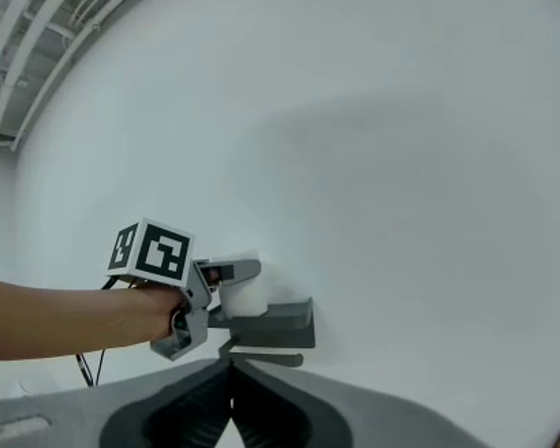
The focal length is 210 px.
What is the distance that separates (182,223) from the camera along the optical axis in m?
0.422

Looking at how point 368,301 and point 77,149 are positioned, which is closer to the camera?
point 368,301

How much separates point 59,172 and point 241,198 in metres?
0.982

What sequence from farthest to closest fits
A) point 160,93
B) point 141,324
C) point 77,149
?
point 77,149 > point 160,93 > point 141,324

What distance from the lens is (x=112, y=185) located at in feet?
1.635

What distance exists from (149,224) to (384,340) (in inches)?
15.58

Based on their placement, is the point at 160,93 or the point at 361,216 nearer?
the point at 361,216

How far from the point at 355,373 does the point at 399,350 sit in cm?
8.8

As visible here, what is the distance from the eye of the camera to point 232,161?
408mm

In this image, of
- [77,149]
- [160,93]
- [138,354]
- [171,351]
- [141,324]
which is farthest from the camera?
[77,149]

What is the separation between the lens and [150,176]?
459mm

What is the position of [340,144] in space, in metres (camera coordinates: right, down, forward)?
(0.108, -0.139, 0.365)

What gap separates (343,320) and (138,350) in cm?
55.2

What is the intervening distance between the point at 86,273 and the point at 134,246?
2.138 feet

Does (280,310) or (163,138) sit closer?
(280,310)

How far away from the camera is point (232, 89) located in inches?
16.77

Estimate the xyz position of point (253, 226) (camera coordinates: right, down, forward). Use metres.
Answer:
(-0.049, 0.003, 0.386)

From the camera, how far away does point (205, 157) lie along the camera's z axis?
0.424 m

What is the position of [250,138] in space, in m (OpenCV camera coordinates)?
(-0.053, -0.171, 0.404)

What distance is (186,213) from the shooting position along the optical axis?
1.383 ft

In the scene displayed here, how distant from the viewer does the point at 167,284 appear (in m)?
0.186

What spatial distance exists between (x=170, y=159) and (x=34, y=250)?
3.994ft

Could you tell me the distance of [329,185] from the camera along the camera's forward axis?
363 mm
